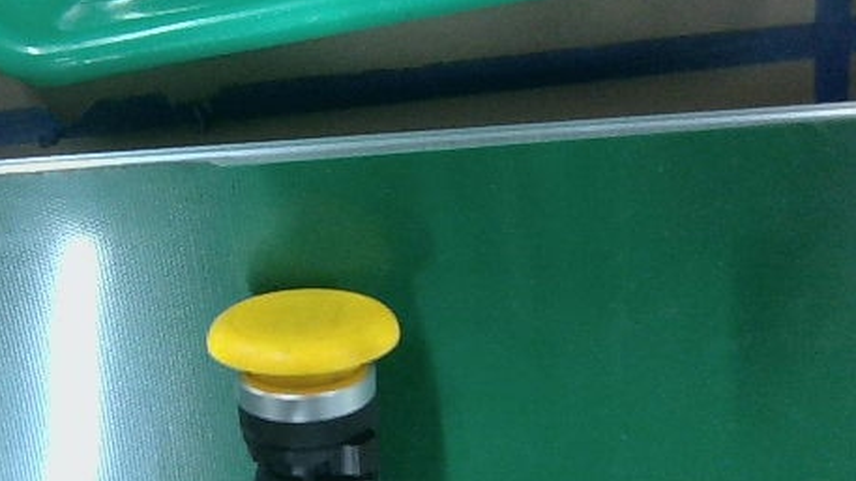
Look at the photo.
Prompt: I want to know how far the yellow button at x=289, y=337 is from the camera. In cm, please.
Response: ~17.3 centimeters

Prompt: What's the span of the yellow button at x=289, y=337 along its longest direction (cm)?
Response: ~3.9 centimeters

